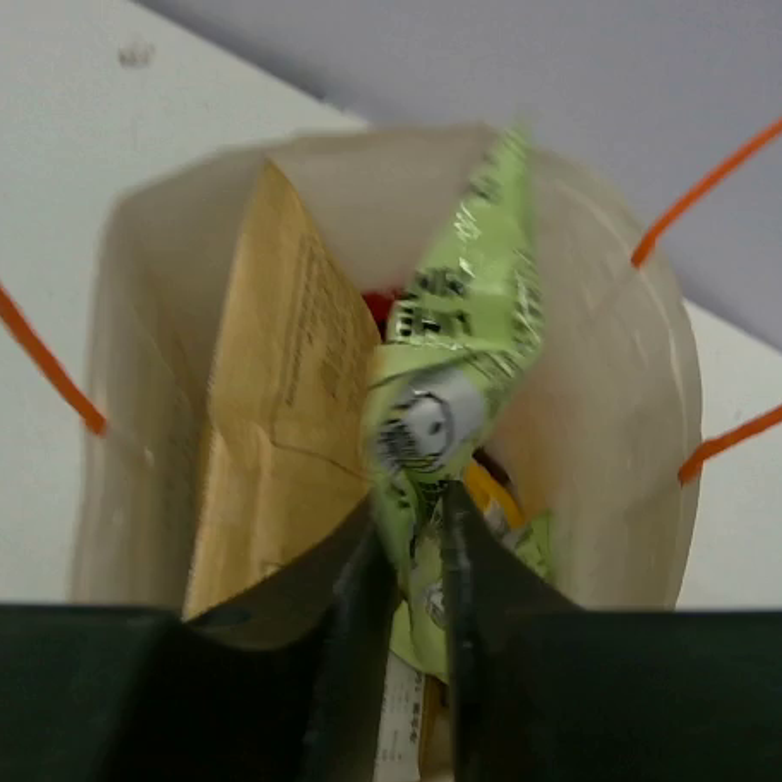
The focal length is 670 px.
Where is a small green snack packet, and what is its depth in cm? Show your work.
Position in the image: (467, 324)
Edges: (373, 371), (502, 409)
Size in the image = √((502 - 373)² + (409 - 371)²) = 134 px
Physical size ≈ 2.5 cm
Depth = focal length × physical size / size in the image = 670 × 2.5 / 134 = 12.5 cm
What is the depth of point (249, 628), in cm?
7.2
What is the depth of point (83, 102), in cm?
54.8
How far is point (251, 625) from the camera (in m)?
0.072
